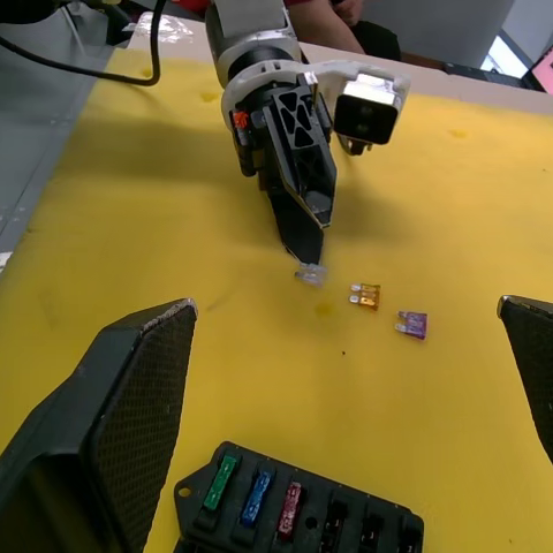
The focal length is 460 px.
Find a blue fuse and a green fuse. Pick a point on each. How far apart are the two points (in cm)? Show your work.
Blue fuse: at (254, 497), depth ≈ 17.1 cm
Green fuse: at (217, 485), depth ≈ 17.5 cm
Offset across the image ≈ 1.5 cm
Depth offset = 17.5 − 17.1 = 0.4 cm
Total distance = √(offset across the image² + depth offset²) = √(1.5² + 0.4²) = 1.6 cm
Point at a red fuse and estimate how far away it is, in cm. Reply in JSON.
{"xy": [288, 509], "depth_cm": 16.8}
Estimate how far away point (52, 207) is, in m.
0.279
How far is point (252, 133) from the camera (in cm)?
28.1
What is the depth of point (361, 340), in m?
0.263
